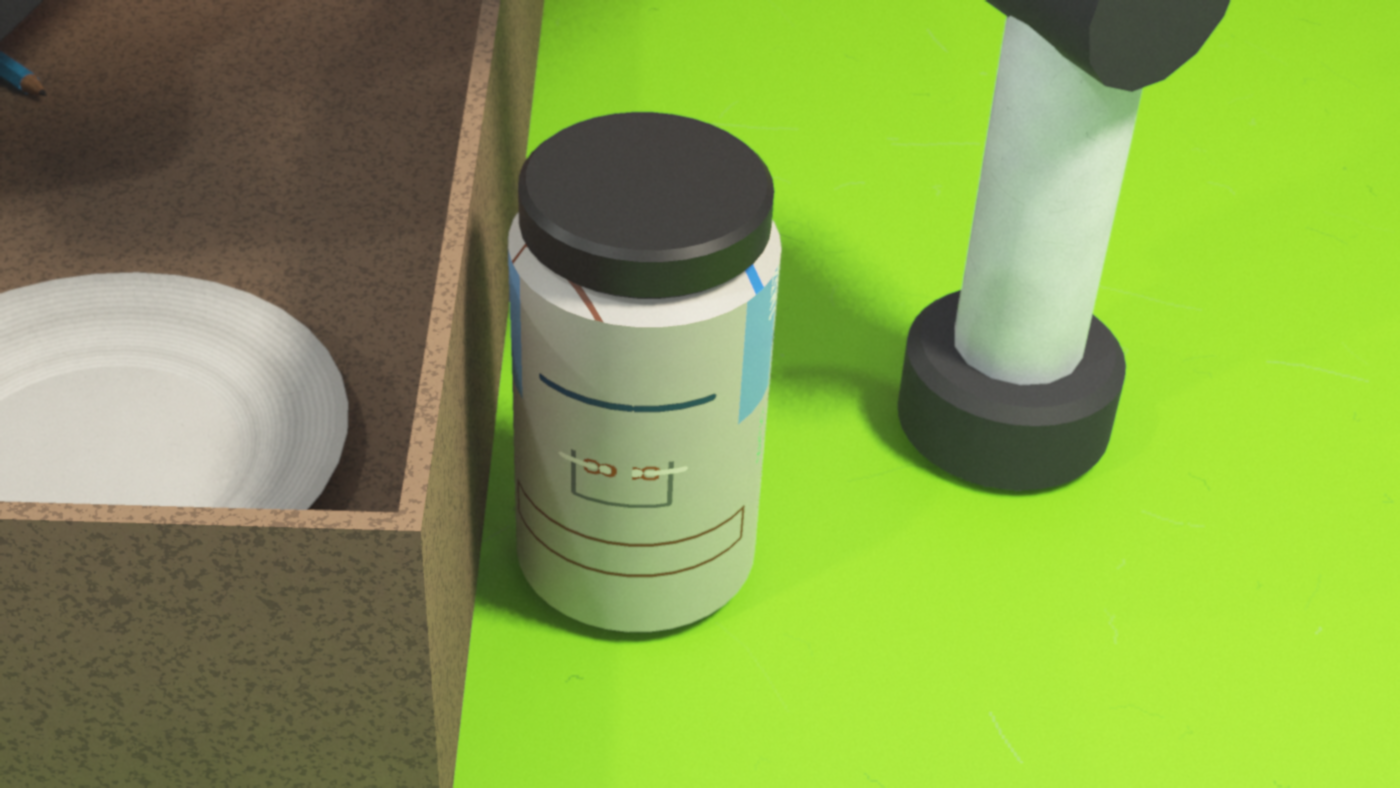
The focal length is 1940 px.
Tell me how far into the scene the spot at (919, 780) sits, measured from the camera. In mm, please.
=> 525 millimetres, roughly.
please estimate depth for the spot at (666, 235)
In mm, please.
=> Roughly 475 millimetres.
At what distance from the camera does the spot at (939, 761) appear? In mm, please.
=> That's 531 millimetres.
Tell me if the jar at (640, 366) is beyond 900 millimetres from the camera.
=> no
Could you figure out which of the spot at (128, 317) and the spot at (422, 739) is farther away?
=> Farther: the spot at (128, 317)
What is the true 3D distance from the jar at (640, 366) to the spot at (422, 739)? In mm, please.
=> ~106 millimetres
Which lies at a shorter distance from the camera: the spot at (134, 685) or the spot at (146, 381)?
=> It looks like the spot at (134, 685) is nearer.
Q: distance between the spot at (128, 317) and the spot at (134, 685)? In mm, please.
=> Approximately 212 millimetres.
